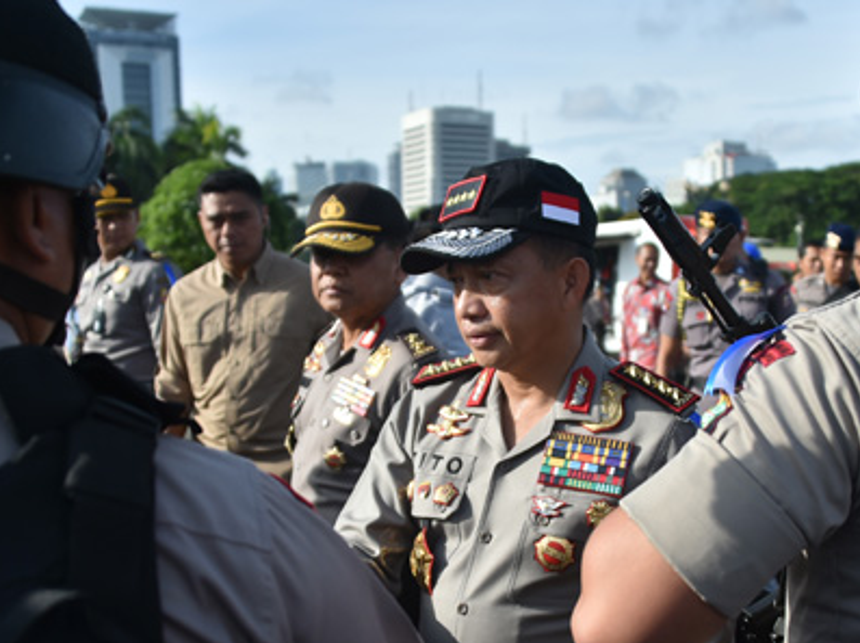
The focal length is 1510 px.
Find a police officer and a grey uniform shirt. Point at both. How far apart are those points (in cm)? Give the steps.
Police officer: pixel (354, 338), depth ≈ 296.1 cm
Grey uniform shirt: pixel (531, 544), depth ≈ 211.3 cm
Difference in the image plane ≈ 49.1 cm
Depth difference = 296.1 - 211.3 = 84.8 cm
Total distance = √(difference in the image plane² + depth difference²) = √(49.1² + 84.8²) = 98.0 cm
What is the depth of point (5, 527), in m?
1.351
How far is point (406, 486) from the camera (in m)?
2.284
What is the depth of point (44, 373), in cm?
141.7
